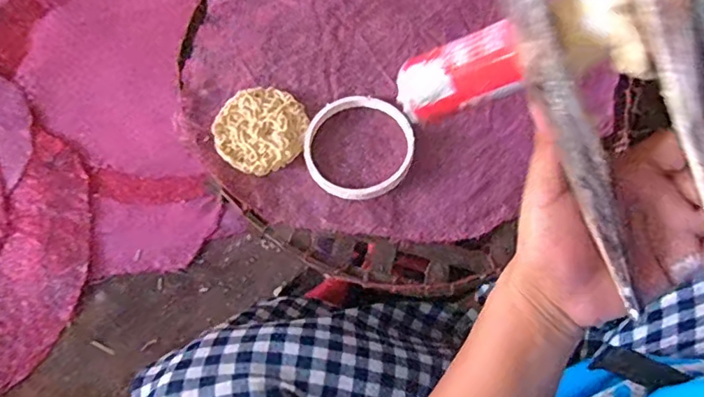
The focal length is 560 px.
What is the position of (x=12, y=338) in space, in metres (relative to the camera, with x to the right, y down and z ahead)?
(-0.374, 0.154, 0.612)

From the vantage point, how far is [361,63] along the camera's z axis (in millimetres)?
489

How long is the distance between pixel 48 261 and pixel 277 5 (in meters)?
0.399

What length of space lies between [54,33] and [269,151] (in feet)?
1.561

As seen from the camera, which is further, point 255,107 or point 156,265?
point 156,265

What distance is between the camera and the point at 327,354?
42.4cm

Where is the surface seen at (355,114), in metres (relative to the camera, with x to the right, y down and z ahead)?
(0.003, -0.069, 0.463)

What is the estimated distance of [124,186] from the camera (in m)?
0.667

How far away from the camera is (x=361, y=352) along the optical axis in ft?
1.426

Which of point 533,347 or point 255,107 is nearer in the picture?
point 533,347

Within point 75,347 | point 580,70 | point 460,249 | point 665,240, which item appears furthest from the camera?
point 75,347

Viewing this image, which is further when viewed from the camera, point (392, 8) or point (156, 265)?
point (156, 265)

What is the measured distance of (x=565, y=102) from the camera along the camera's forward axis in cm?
23.7

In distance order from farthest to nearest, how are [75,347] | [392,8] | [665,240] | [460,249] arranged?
[75,347] → [392,8] → [460,249] → [665,240]

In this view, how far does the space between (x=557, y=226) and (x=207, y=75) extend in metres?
0.327

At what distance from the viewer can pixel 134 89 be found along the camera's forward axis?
0.703 m

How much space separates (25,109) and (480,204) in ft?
1.924

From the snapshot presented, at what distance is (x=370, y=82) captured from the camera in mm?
482

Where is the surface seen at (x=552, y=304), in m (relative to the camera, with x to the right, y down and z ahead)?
(0.108, 0.057, 0.299)

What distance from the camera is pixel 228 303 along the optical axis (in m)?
0.620

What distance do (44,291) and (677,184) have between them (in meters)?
0.632

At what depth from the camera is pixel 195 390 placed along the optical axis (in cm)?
39.5

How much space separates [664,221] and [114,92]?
0.638 m
